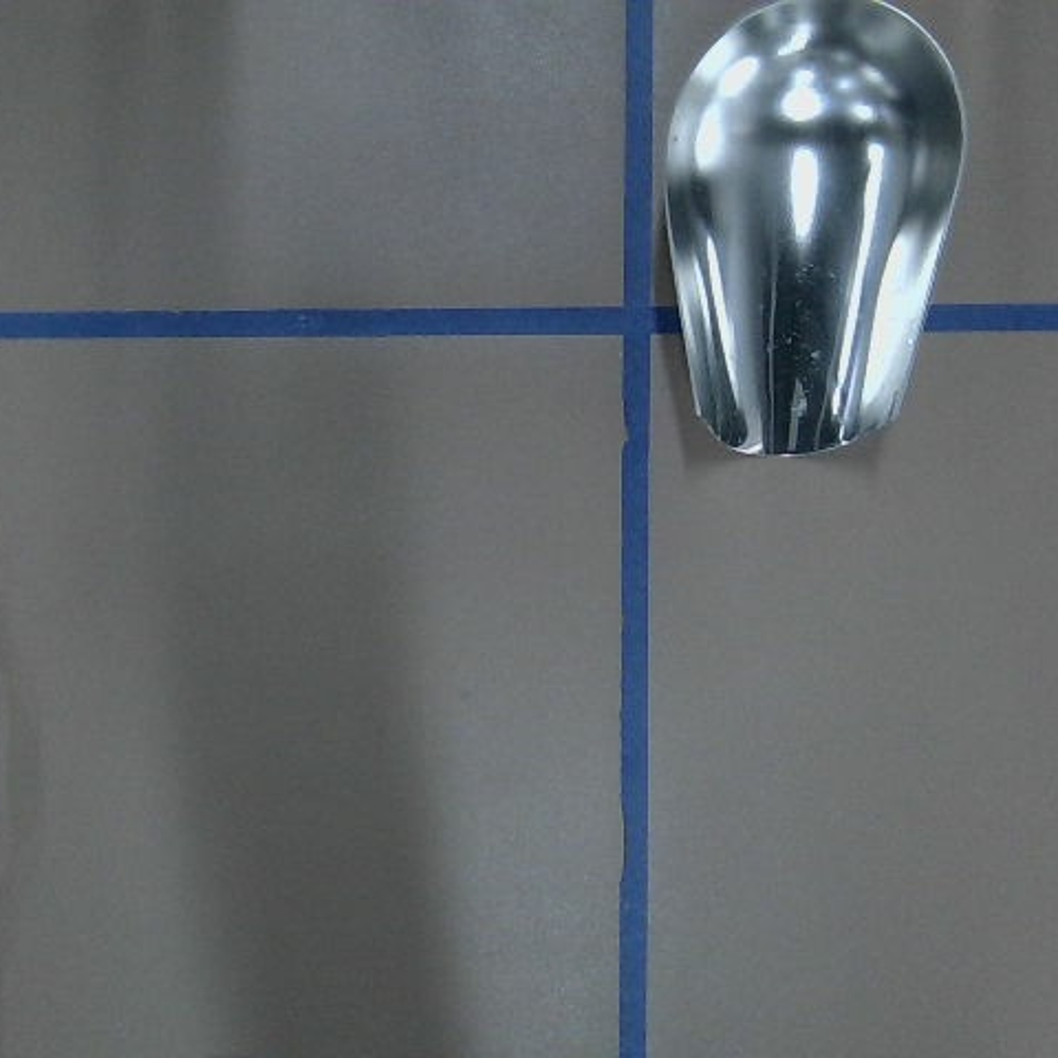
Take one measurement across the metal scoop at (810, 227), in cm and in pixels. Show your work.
True size: about 9.1 cm
Edges: (668, 227), (946, 227)
Apparent size = 946 - 668 = 278 px
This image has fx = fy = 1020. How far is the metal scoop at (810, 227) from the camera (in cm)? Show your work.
Distance from the camera = focal length * true size / apparent size = 1020 * 9.1 / 278 = 33.4 cm
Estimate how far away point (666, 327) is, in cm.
37.2
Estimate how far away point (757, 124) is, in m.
0.34
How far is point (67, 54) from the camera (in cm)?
37.9
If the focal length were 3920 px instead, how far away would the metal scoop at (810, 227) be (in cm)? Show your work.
Distance from the camera = focal length * true size / apparent size = 3920 * 9.1 / 278 = 128.3 cm
